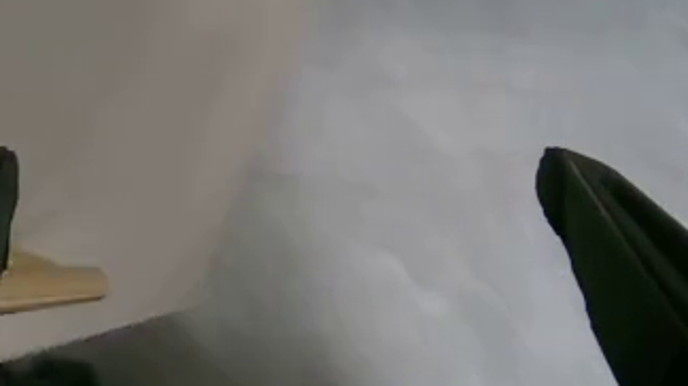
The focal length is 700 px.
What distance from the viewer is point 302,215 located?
78.3 centimetres

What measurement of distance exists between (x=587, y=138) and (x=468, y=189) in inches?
5.56

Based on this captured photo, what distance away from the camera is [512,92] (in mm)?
816

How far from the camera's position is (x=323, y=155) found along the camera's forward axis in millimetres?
792

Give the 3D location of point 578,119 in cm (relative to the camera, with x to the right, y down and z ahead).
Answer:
(25.4, -8.1, 81.7)

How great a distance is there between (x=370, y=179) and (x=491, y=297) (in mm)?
180

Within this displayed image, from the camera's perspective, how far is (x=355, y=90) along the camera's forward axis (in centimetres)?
80.4

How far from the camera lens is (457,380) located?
0.768 meters

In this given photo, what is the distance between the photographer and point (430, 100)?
0.808 meters

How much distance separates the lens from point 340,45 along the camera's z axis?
0.811 meters

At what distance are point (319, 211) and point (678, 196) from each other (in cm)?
38.4

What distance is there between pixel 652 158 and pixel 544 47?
0.546 ft

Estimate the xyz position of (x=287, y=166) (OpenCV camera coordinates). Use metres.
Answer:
(-0.065, -0.030, 0.789)

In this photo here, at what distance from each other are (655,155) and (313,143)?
0.370 metres

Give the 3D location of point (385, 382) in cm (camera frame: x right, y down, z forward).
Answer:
(4.2, 20.2, 76.4)

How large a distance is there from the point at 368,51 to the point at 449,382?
1.230ft

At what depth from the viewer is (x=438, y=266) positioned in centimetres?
78.3

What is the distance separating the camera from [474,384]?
0.769 meters
